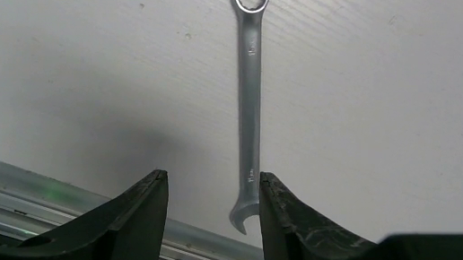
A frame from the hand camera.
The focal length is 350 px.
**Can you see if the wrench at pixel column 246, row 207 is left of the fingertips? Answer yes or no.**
no

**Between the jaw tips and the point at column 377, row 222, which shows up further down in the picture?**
the point at column 377, row 222

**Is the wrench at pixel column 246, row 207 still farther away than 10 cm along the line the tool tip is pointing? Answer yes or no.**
no

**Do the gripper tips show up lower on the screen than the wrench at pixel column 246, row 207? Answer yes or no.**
no

